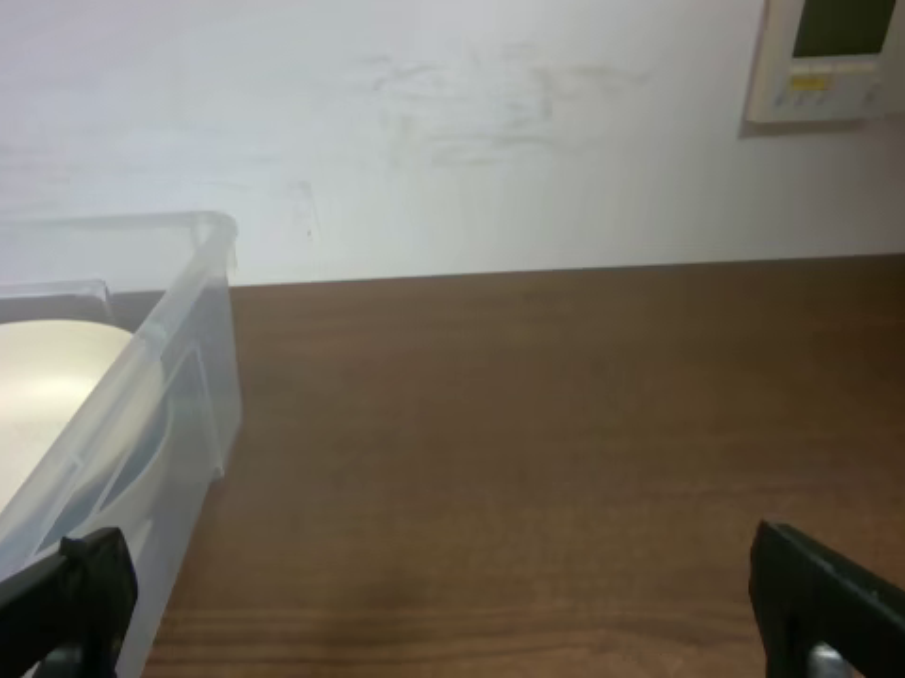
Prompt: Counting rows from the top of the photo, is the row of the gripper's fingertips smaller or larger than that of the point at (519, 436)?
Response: larger

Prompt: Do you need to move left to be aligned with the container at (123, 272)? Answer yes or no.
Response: yes

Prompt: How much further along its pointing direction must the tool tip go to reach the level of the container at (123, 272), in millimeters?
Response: around 301 millimeters

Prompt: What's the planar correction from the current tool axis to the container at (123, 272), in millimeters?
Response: 197 millimeters left / 54 millimeters down

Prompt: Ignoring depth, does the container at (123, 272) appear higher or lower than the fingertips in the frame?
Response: higher

